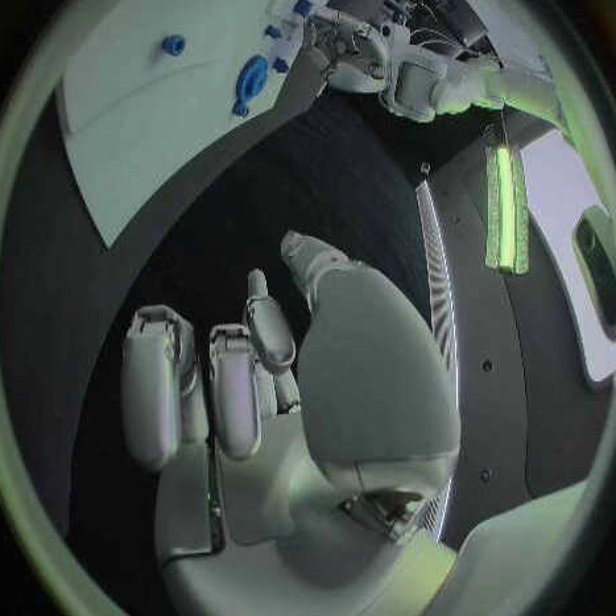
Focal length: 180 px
Find the depth of the point at (169, 172).
0.154 m
Say how much deeper the point at (186, 187) sits than the point at (184, 156).
0.053 m
how far is it the point at (420, 162) to the point at (184, 156)
3.491 m
Between the point at (169, 186) and the point at (247, 131), which is further from where the shot was taken?
the point at (247, 131)
From this vantage point, how far off is the point at (420, 162)?
2.305 m
